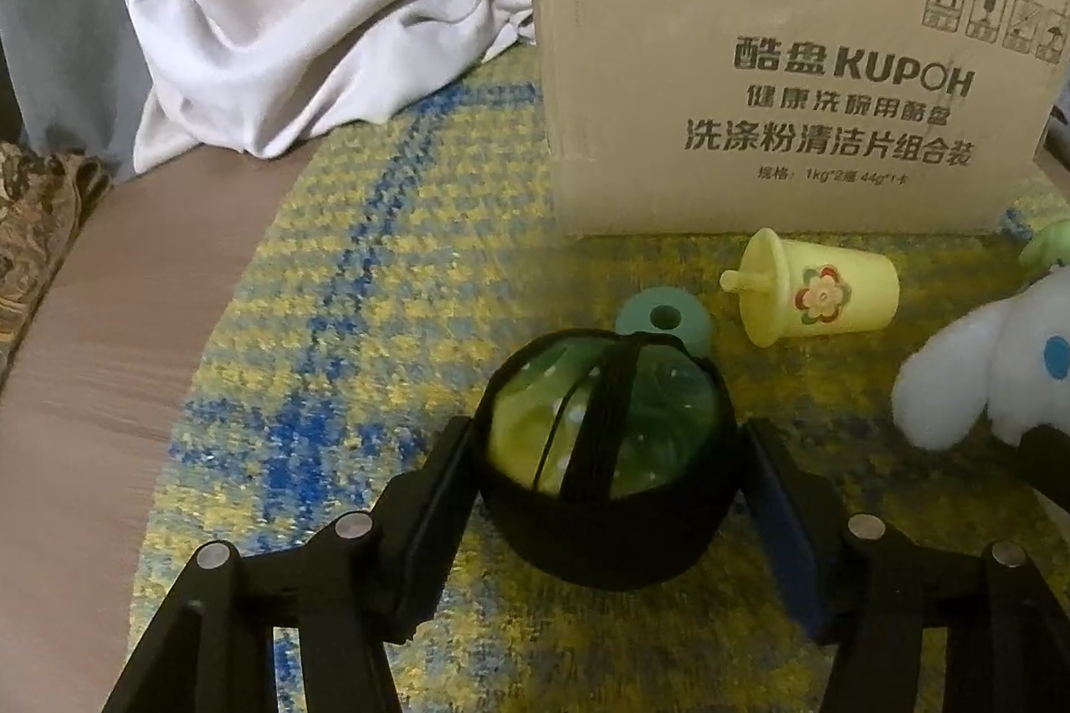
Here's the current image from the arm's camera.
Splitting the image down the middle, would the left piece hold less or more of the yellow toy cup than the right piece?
less
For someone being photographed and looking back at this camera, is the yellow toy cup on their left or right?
left
